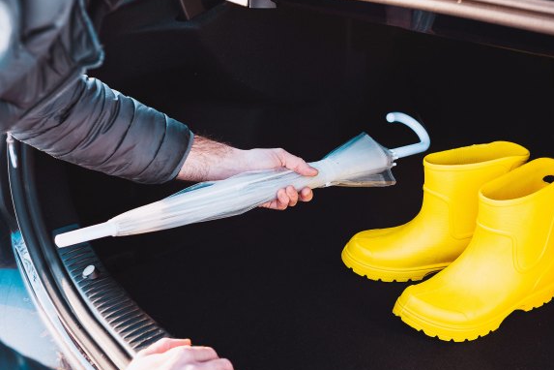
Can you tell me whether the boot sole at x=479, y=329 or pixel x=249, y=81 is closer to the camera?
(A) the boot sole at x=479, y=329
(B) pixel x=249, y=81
A
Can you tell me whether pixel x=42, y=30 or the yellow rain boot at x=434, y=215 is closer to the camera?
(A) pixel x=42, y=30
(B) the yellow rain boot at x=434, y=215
A
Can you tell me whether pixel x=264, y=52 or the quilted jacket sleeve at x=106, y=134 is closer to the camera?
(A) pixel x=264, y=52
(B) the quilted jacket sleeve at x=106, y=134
B
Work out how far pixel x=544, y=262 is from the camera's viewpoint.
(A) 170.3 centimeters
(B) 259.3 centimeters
A
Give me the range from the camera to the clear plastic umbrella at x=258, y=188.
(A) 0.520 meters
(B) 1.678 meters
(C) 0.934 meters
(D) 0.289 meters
B
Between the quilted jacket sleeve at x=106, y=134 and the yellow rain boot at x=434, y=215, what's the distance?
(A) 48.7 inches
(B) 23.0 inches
B
